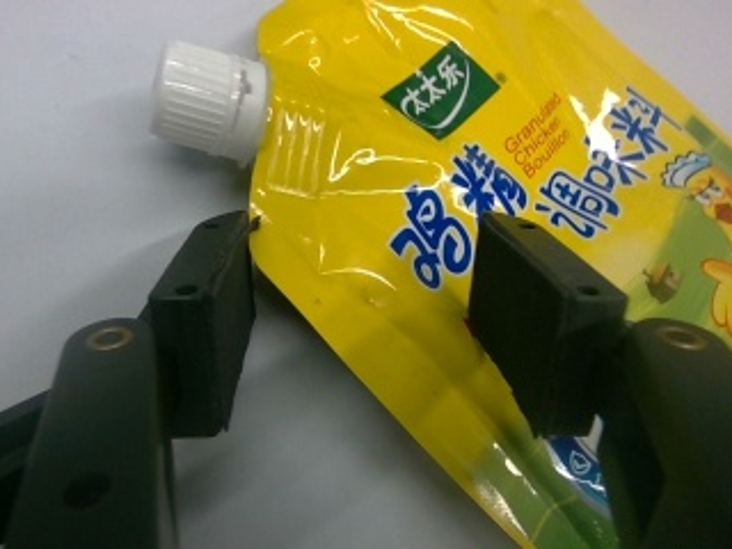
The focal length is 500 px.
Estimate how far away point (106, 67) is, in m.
0.115
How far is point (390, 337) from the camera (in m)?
0.091
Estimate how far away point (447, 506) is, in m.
0.103
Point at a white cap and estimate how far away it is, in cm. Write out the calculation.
Location: (209, 85)
Endpoints: (153, 85), (266, 117)
Size in pixels = sqrt((266 - 153)**2 + (117 - 85)**2) = 117 px
Actual size ~ 2.4 cm
Depth = focal length * actual size / size in pixels = 500 * 2.4 / 117 = 10.3 cm
